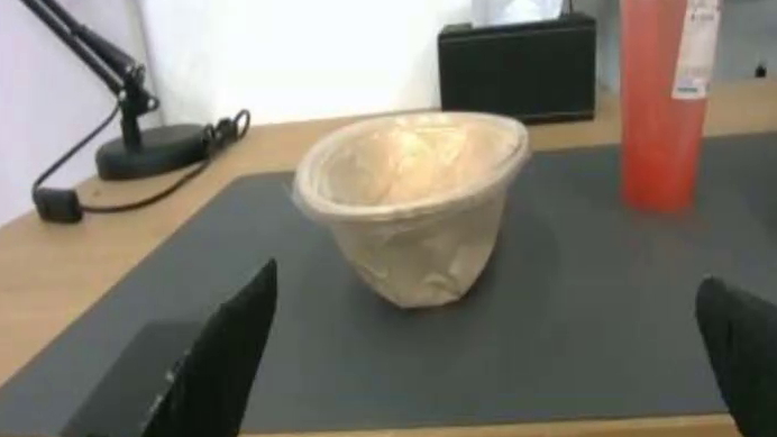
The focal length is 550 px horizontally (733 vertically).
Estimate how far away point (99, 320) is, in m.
0.378
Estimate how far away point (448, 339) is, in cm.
32.0
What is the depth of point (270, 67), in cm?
86.6
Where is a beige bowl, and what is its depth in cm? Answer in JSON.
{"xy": [427, 228], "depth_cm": 29.1}
